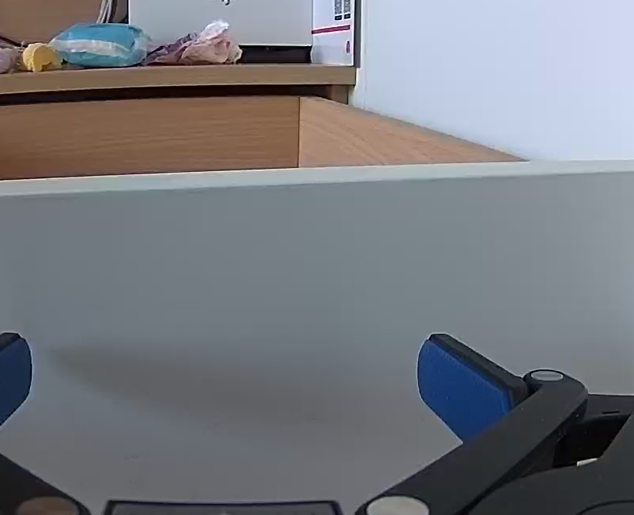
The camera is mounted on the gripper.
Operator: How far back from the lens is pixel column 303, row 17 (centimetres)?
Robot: 62.2 centimetres
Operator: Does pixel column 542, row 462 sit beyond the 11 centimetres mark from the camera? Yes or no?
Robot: No
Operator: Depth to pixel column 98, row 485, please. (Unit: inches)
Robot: 5.7 inches
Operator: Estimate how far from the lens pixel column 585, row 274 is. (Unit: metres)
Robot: 0.169 metres
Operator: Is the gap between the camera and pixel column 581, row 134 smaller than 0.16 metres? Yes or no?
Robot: No
